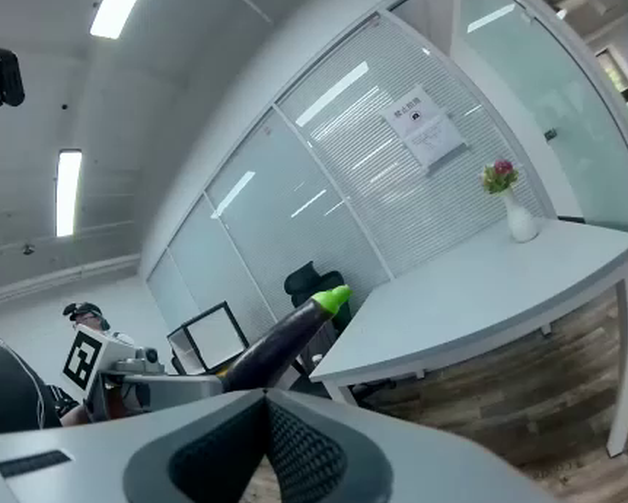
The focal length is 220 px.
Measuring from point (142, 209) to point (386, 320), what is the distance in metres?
3.746

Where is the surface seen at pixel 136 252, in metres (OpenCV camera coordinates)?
(-3.125, -0.072, 3.161)

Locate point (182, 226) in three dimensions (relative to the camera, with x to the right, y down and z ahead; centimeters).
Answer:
(-163.4, -35.8, 249.2)

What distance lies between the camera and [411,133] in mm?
1385

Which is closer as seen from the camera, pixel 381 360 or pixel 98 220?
pixel 381 360

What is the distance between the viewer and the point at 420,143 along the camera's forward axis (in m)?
1.376

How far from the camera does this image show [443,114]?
128.0cm

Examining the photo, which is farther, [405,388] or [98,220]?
[98,220]

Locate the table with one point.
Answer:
(493, 282)

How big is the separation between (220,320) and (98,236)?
3317 millimetres

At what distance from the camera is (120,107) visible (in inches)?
72.20

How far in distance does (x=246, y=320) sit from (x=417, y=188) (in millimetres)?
1999

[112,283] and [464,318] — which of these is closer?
[464,318]

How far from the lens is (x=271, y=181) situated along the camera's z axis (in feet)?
6.171

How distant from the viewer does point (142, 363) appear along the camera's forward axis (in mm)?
183

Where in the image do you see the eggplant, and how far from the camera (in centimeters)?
(281,338), 17.2 centimeters

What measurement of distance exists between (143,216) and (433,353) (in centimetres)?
392.0

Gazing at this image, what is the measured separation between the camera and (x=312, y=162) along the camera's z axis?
1.703 meters

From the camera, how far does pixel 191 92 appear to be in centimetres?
211.2
